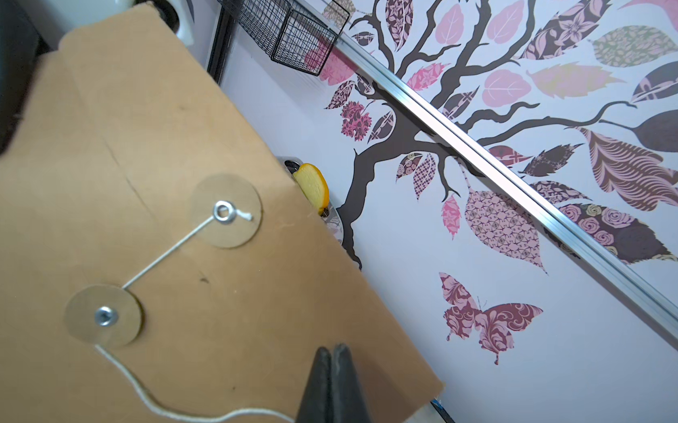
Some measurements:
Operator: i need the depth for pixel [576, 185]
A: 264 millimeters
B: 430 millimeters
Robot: B
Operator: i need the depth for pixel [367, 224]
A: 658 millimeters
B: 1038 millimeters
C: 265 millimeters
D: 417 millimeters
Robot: A
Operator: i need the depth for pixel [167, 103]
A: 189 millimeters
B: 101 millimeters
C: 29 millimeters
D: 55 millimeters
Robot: B
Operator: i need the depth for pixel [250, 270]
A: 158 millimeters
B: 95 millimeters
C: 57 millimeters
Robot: B
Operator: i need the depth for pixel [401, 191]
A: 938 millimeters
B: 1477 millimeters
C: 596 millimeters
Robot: C
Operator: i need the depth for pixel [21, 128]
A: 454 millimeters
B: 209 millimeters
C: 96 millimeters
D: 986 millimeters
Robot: C
